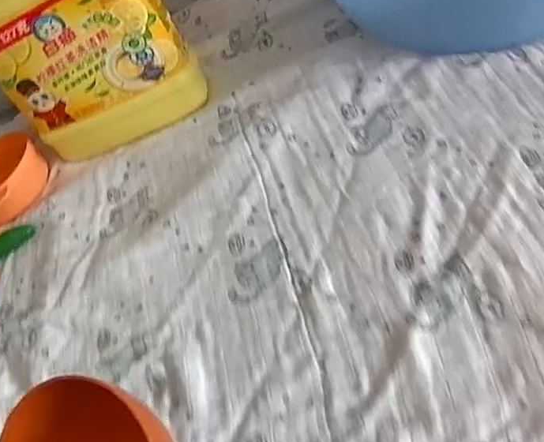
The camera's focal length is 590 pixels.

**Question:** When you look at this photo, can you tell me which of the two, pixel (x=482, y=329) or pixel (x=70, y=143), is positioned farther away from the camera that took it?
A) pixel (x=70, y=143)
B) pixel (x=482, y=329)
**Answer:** A) pixel (x=70, y=143)

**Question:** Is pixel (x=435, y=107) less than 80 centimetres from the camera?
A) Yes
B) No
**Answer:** A) Yes

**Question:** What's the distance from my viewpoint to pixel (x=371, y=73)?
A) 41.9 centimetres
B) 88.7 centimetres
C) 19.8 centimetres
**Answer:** A) 41.9 centimetres

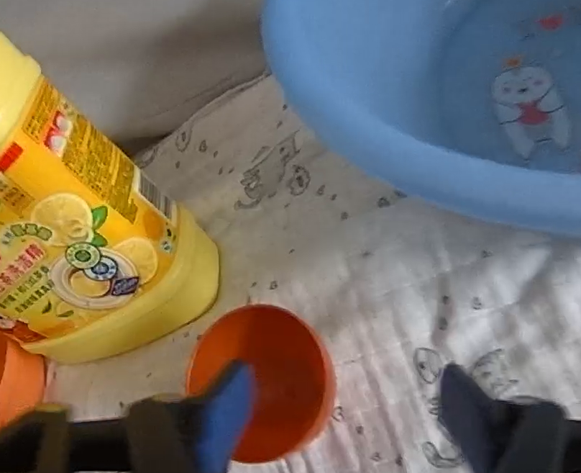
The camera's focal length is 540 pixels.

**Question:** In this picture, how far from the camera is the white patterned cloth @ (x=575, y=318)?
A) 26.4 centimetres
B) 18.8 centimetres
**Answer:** B) 18.8 centimetres

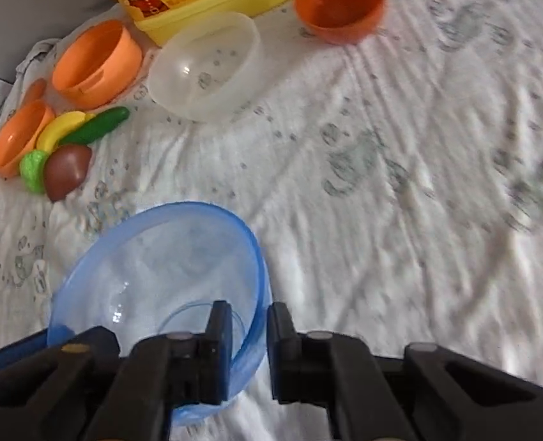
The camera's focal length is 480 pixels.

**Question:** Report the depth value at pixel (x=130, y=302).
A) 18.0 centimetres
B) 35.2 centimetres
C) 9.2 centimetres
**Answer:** A) 18.0 centimetres

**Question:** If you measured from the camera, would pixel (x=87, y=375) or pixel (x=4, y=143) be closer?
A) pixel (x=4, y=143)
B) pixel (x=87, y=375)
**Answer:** B) pixel (x=87, y=375)

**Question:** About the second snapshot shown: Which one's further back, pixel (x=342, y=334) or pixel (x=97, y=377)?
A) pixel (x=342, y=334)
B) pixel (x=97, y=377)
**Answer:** B) pixel (x=97, y=377)

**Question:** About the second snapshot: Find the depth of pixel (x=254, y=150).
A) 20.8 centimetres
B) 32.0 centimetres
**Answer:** B) 32.0 centimetres

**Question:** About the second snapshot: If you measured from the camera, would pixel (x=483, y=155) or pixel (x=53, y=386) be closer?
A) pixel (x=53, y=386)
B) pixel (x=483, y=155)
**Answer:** B) pixel (x=483, y=155)

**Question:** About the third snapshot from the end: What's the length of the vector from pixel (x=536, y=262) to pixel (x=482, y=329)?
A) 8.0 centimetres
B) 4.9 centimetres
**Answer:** B) 4.9 centimetres

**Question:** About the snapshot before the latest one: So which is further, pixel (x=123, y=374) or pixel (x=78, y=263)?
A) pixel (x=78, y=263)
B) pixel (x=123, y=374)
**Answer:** B) pixel (x=123, y=374)

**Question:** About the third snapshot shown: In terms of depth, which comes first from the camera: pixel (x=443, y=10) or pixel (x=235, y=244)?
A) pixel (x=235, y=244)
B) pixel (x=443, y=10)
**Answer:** A) pixel (x=235, y=244)

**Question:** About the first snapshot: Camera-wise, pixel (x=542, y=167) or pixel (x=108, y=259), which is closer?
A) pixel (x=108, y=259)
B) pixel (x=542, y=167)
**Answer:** B) pixel (x=542, y=167)

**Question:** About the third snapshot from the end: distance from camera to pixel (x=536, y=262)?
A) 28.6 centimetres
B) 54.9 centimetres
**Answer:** A) 28.6 centimetres

